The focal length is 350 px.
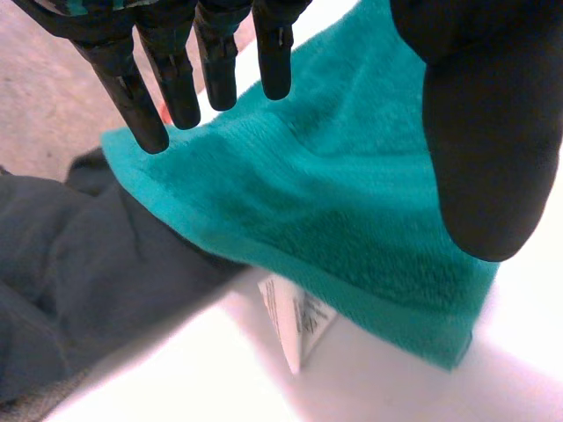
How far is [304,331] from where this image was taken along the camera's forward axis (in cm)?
16.4

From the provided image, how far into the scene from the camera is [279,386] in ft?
0.523

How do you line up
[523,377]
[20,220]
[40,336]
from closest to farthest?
[523,377]
[40,336]
[20,220]

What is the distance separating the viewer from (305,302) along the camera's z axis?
170mm

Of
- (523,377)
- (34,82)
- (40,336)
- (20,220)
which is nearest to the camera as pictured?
(523,377)

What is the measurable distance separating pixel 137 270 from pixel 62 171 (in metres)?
0.496

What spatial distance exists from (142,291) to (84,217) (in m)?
0.065

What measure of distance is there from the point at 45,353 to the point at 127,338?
0.047 m

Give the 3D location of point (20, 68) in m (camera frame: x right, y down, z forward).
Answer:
(-0.408, -0.228, 0.533)

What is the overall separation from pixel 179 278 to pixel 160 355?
46 mm

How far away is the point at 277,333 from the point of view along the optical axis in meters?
0.172

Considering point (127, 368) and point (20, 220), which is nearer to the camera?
point (127, 368)

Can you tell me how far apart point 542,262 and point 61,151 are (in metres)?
0.666

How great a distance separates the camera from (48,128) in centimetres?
56.7

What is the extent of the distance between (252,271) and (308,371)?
2.90 inches

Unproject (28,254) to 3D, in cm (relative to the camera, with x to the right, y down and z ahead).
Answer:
(-17.7, 2.8, 23.9)

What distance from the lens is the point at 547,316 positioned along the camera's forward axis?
0.130 metres

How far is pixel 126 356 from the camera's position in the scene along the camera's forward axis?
210 millimetres

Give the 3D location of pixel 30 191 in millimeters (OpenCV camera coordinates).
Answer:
(-224, -20, 304)

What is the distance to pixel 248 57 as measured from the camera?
64.7 centimetres

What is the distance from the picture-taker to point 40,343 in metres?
0.192

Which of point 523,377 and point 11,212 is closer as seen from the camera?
point 523,377

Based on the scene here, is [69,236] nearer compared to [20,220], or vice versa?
[69,236]
